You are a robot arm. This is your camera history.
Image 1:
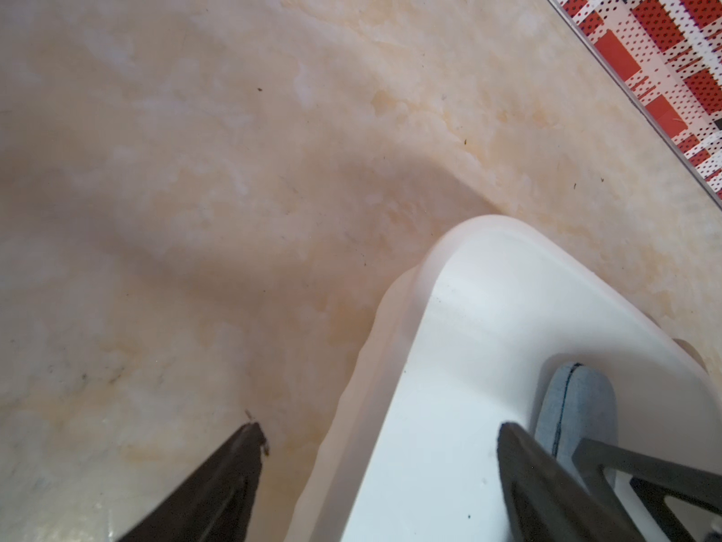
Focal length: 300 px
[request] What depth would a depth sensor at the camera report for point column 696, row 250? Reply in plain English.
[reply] Around 0.351m.
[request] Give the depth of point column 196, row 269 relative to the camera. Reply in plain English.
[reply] 0.148m, roughly.
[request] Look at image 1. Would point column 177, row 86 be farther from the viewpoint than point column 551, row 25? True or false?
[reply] False
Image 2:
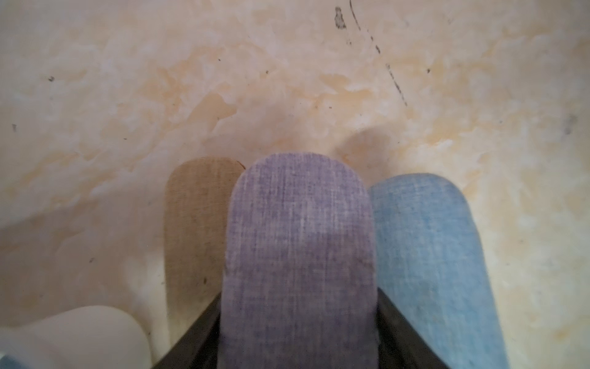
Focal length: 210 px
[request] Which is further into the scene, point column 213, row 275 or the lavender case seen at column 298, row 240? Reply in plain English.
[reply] Point column 213, row 275 is further.
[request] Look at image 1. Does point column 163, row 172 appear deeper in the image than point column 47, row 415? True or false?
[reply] True
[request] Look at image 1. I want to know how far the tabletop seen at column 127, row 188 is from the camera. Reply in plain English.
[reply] 0.143m.
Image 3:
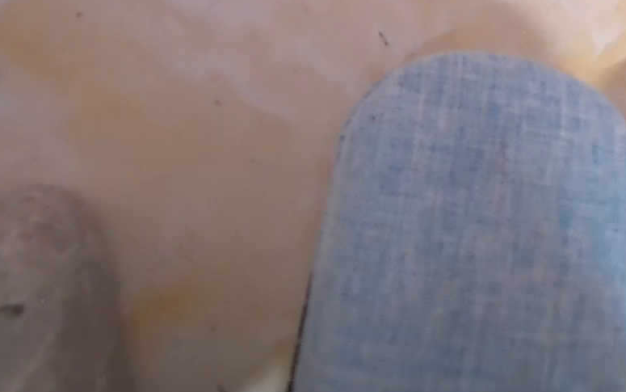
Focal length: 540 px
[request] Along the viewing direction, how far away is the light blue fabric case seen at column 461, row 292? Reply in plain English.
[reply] Depth: 0.087m.
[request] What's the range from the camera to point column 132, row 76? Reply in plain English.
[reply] Roughly 0.110m.
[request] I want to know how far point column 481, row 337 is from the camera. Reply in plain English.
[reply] That's 0.086m.
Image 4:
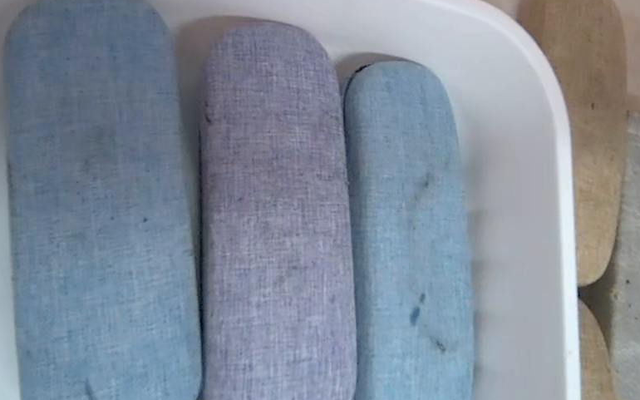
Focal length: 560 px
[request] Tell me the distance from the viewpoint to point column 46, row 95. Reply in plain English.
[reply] It's roughly 0.199m from the lens.
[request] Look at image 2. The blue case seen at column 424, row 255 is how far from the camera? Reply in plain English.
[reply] 0.107m from the camera.
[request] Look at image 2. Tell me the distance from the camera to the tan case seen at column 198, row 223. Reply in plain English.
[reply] Maybe 0.134m.
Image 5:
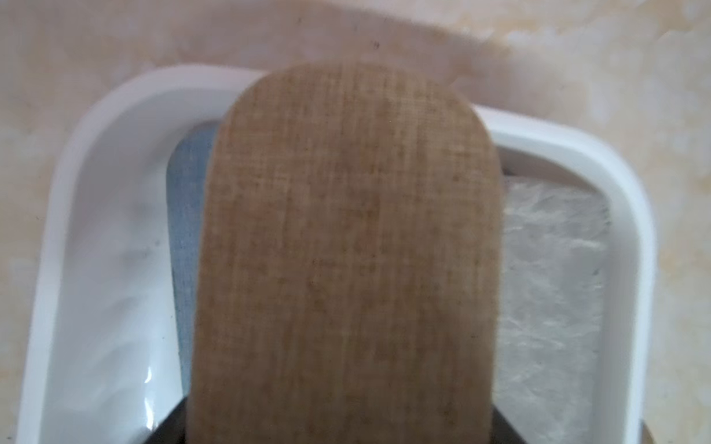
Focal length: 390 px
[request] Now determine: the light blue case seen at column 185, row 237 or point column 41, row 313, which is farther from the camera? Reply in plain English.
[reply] That would be the light blue case seen at column 185, row 237.
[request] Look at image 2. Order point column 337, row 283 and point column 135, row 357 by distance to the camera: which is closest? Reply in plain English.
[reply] Point column 337, row 283 is nearer the lens.
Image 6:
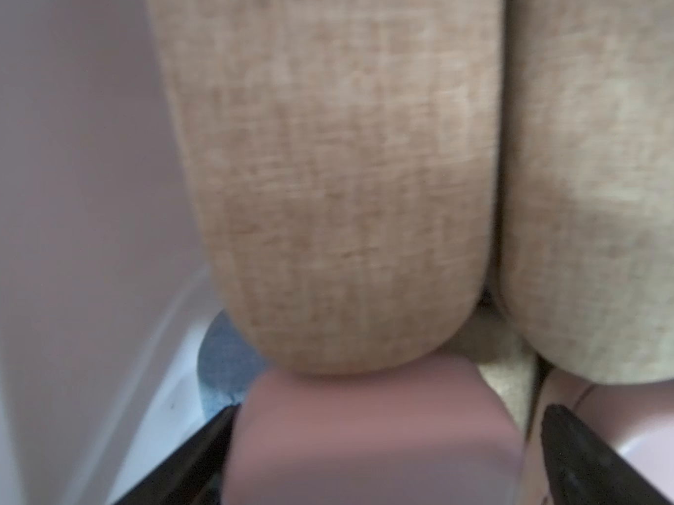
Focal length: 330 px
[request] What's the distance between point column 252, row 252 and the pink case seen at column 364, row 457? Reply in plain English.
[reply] Somewhere around 0.044m.
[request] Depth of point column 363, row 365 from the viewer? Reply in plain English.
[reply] 0.071m, roughly.
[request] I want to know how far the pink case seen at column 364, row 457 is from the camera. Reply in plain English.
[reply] It's 0.068m away.
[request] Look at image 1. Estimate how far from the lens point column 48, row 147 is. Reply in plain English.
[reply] About 0.134m.
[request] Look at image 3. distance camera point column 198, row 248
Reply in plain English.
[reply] Its depth is about 0.116m.
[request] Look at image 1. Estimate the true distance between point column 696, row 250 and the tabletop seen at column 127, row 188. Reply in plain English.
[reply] roughly 0.558m
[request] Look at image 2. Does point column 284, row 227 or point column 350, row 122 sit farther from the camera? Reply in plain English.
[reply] It's point column 350, row 122.
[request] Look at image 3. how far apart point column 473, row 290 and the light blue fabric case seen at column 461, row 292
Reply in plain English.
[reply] Roughly 0.002m in a straight line.
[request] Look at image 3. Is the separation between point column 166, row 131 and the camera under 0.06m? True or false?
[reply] False
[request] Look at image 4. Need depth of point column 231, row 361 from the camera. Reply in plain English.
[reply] 0.215m or so.
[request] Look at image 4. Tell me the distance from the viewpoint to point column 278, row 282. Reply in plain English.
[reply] Maybe 0.218m.
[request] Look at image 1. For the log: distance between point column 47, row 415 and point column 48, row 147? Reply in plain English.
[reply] ~0.102m
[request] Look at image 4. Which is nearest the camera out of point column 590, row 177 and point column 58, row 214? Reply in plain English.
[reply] Point column 58, row 214 is nearer the lens.
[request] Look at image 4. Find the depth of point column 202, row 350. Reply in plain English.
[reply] I'd say 0.221m.
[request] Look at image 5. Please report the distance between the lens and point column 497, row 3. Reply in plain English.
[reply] It's about 0.238m away.
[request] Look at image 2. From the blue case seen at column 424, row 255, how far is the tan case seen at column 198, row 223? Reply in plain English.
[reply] Best guess: 0.133m.
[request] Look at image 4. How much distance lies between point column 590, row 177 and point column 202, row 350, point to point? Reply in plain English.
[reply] About 0.199m apart.
